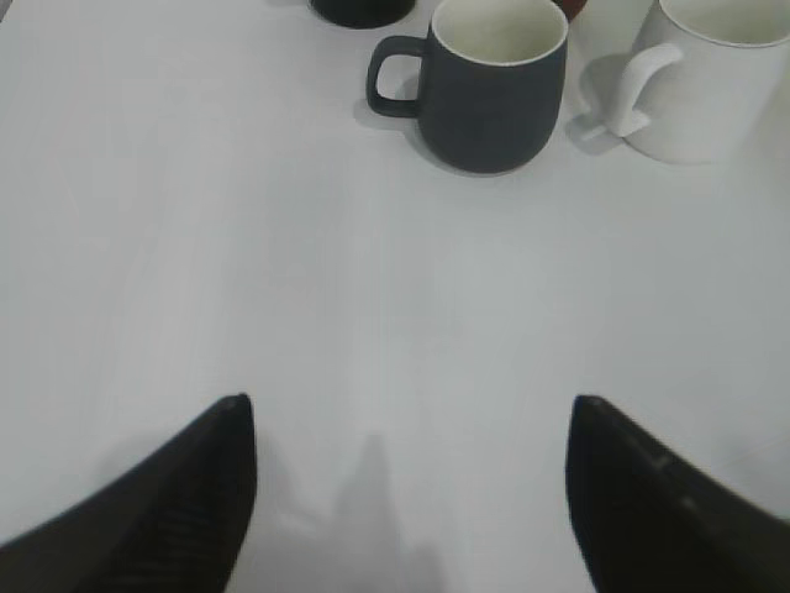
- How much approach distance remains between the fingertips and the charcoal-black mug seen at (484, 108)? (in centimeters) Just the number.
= 24.6
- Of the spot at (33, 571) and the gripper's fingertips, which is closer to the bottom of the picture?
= the spot at (33, 571)
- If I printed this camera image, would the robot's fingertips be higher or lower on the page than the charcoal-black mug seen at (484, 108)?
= lower
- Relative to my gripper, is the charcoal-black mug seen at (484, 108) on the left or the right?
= right
